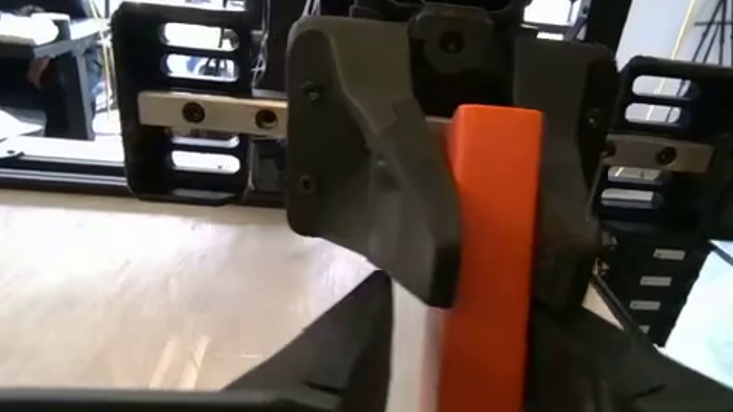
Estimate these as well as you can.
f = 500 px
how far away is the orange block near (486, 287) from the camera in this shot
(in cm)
8.4 centimeters.

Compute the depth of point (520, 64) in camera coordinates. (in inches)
5.1 inches.

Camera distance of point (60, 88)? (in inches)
91.3 inches.

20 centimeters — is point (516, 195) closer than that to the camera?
Yes.

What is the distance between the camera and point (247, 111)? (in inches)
6.0 inches.

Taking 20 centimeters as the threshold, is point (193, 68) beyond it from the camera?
No.

